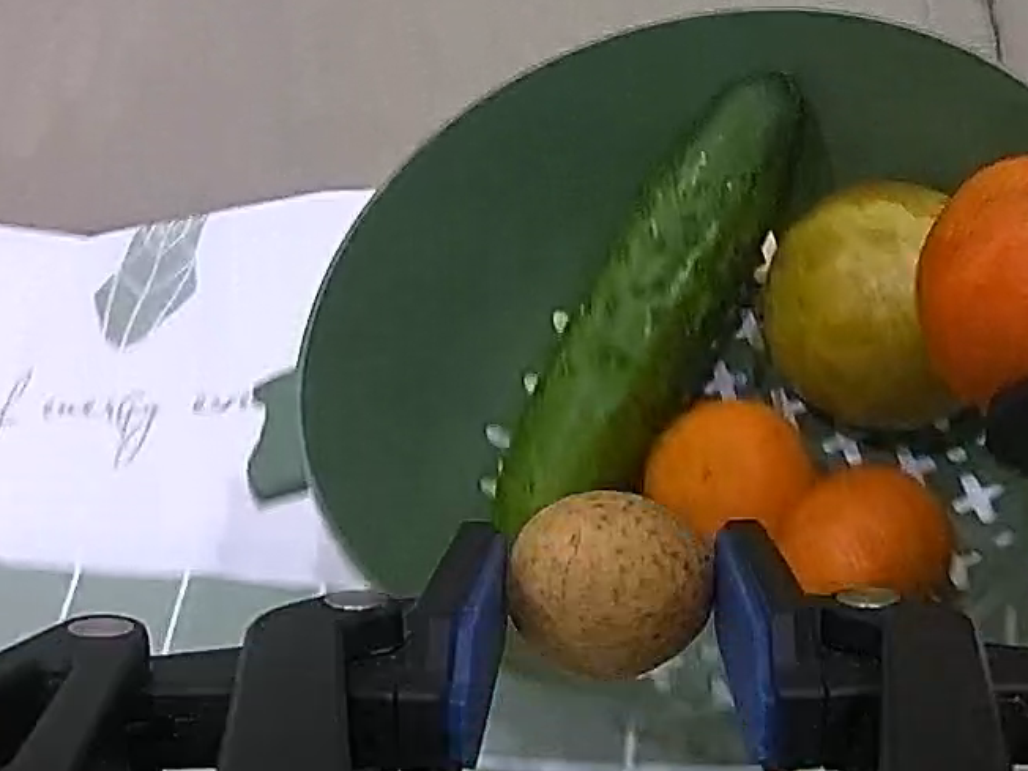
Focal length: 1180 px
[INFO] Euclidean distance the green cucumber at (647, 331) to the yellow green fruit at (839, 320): 0.048 m
